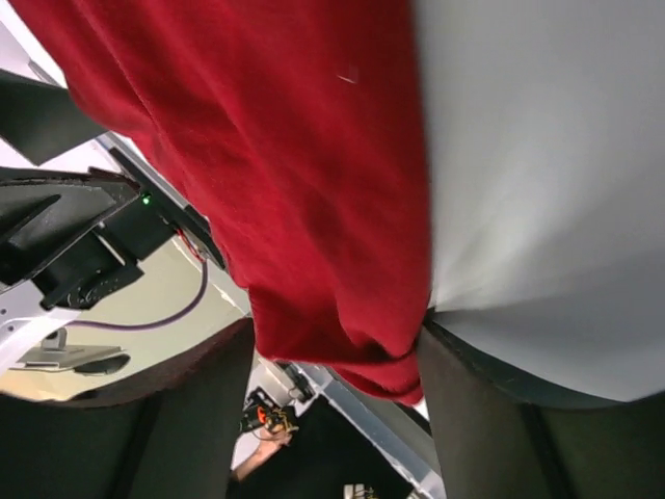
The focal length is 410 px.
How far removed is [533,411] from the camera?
63 millimetres

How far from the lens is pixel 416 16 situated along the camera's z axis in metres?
0.06

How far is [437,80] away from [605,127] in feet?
0.09

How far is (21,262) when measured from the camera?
22.3 centimetres

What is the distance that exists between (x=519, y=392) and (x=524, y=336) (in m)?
0.04

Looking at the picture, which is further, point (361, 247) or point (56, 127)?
point (56, 127)

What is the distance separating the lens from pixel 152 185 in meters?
0.44

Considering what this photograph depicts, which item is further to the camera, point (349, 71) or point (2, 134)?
point (2, 134)

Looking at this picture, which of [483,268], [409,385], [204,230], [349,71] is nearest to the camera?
[349,71]

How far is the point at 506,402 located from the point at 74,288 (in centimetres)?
46.1

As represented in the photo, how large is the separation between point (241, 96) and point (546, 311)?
3.39 inches

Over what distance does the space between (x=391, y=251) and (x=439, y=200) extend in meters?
0.02

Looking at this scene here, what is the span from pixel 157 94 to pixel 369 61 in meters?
0.07

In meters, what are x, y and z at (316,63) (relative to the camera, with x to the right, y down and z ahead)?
(-0.004, -0.035, 0.075)

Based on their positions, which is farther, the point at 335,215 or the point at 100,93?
the point at 100,93

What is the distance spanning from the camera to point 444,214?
93 millimetres

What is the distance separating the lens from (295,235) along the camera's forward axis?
139mm

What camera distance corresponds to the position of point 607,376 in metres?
0.10

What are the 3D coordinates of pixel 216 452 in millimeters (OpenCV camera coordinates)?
(-31, 52, 105)

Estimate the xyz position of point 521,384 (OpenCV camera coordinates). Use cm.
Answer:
(3.5, 2.5, 7.8)

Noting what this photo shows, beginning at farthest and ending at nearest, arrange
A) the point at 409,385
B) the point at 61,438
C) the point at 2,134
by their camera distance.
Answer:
the point at 2,134, the point at 409,385, the point at 61,438

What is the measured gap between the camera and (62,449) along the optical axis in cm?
5.1

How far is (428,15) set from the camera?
0.06 metres
